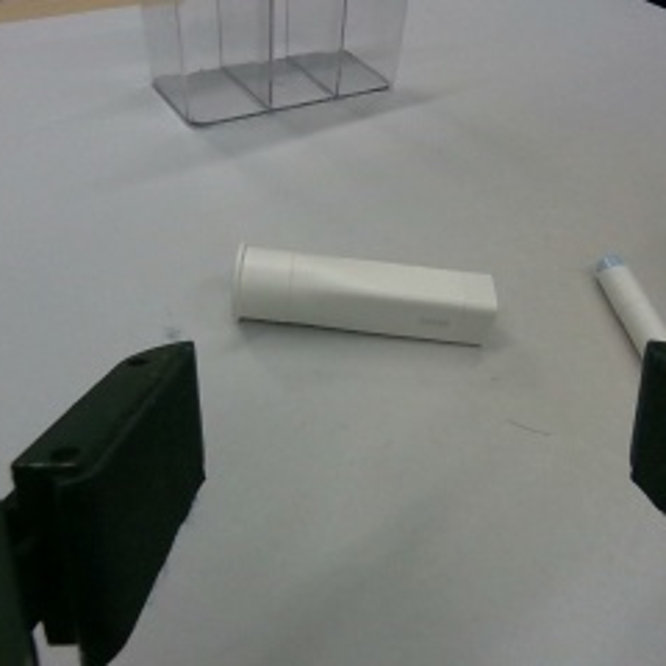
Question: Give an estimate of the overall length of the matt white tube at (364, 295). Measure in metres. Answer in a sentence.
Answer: It's 0.087 m long.

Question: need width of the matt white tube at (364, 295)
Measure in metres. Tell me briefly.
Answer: The matt white tube at (364, 295): about 0.024 m.

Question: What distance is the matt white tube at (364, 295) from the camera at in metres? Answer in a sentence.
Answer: It's roughly 0.199 m from the lens.

